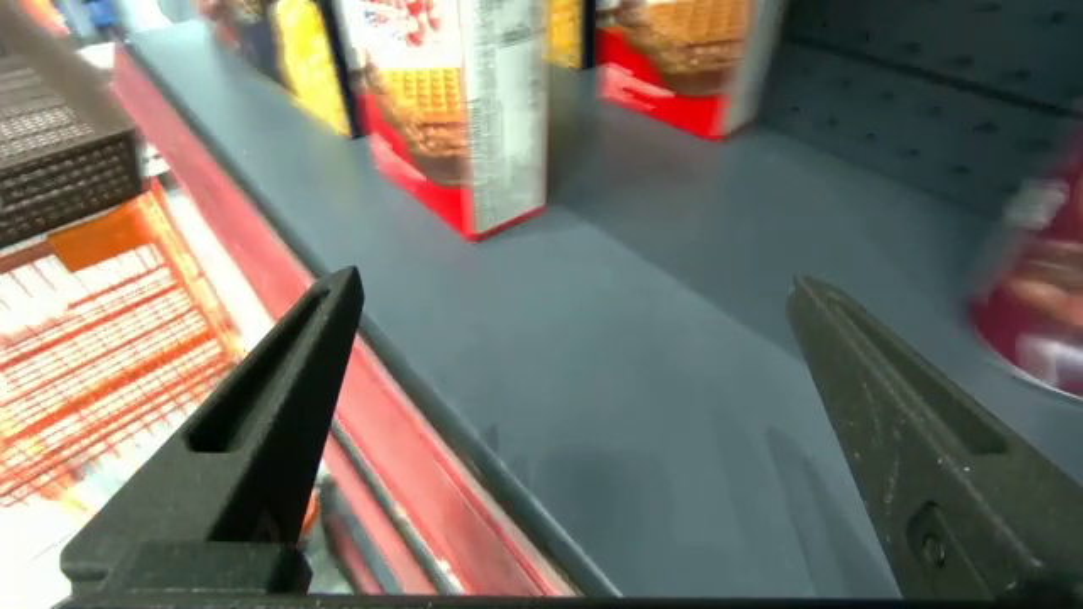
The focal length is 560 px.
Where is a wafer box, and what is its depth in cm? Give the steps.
Location: (686, 49)
Edges: (599, 69), (767, 69)
Apparent size = 767 - 599 = 168 px
Physical size ≈ 10.7 cm
Distance = focal length · physical size / apparent size = 560 · 10.7 / 168 = 35.7 cm
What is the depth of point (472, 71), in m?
0.207
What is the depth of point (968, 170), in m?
0.297
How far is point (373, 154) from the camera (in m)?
0.331
